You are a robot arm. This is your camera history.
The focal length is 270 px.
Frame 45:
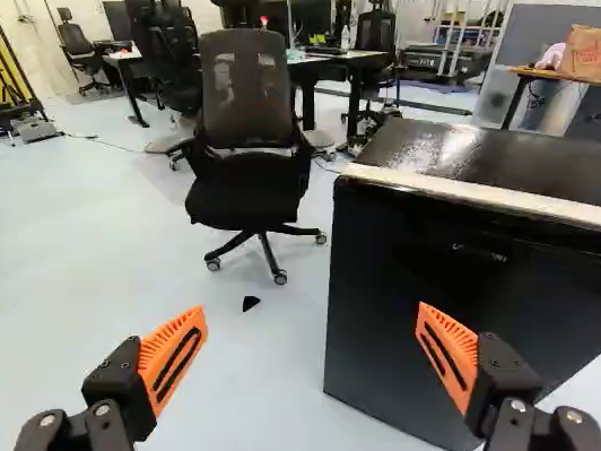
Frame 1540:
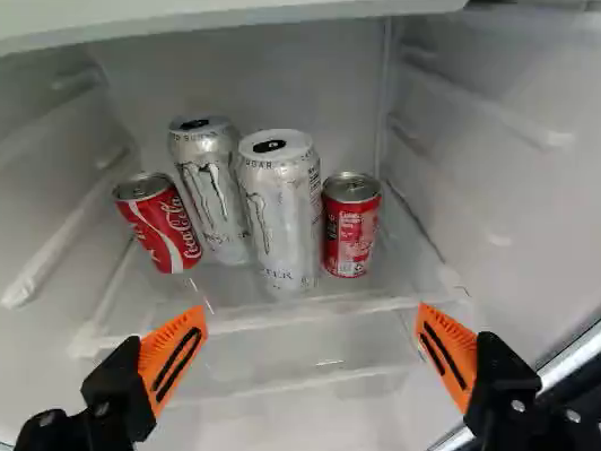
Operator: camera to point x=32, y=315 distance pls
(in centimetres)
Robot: In this image, the depth of point x=32, y=315 is roughly 22.0 cm.
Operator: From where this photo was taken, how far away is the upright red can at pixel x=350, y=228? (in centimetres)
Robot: The upright red can at pixel x=350, y=228 has a depth from the camera of 25.6 cm.
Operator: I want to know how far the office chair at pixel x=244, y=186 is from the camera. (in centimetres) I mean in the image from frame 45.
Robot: The office chair at pixel x=244, y=186 lies at roughly 111.1 cm from the camera.
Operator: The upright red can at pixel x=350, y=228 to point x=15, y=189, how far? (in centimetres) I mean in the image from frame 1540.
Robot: The upright red can at pixel x=350, y=228 and point x=15, y=189 sit about 28.5 cm from each other.
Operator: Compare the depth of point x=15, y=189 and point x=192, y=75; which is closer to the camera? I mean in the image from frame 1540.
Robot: Of point x=15, y=189 and point x=192, y=75, the lower depth value goes to point x=15, y=189.
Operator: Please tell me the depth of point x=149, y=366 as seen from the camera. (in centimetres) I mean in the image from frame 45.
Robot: The camera is separated from point x=149, y=366 by 11.9 cm.
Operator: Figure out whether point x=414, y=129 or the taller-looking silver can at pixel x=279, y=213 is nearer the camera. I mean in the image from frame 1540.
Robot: Between the taller-looking silver can at pixel x=279, y=213 and point x=414, y=129, the one that comes first in depth is the taller-looking silver can at pixel x=279, y=213.
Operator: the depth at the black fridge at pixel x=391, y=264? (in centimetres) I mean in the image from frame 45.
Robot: The range from the camera to the black fridge at pixel x=391, y=264 is 46.3 cm.
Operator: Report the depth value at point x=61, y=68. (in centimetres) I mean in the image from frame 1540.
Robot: Point x=61, y=68 has a depth from the camera of 29.9 cm.
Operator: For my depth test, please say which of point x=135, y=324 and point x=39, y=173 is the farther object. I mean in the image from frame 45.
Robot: Ranking point x=135, y=324 and point x=39, y=173 by depth, the farther comes out as point x=39, y=173.
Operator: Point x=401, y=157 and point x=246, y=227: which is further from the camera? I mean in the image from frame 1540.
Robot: Given point x=401, y=157 and point x=246, y=227, the farther one from the lens is point x=401, y=157.
